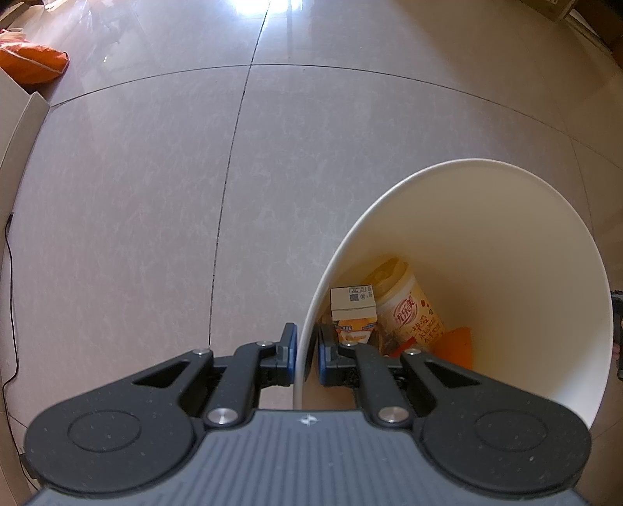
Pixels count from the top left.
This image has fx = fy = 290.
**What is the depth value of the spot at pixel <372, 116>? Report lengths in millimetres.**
381 mm

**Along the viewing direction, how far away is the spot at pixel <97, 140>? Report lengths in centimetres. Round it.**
36 cm

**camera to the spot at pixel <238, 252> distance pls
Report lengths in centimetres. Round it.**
34 cm

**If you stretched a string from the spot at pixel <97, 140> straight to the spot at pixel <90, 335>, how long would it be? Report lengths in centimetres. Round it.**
32 cm

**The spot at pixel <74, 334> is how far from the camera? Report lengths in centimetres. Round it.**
32 cm

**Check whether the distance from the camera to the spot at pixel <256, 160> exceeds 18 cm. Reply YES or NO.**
YES

